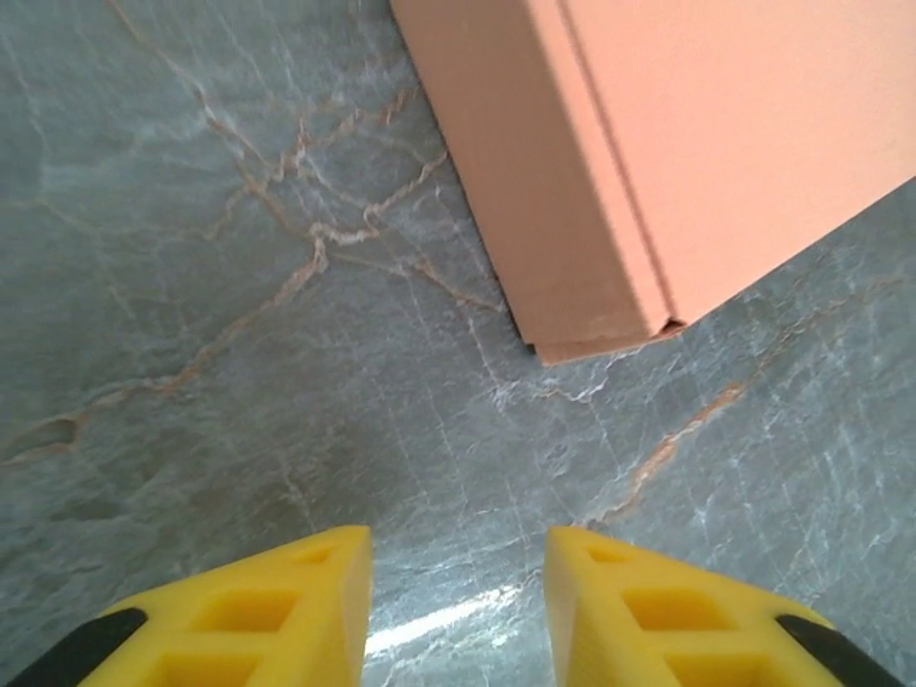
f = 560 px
The lateral and vertical move bringing the gripper in line with the box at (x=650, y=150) is 1.3in to the right and 2.4in up.
Along the gripper's pointing direction, the box lies ahead of the fingertips by 1.3in.
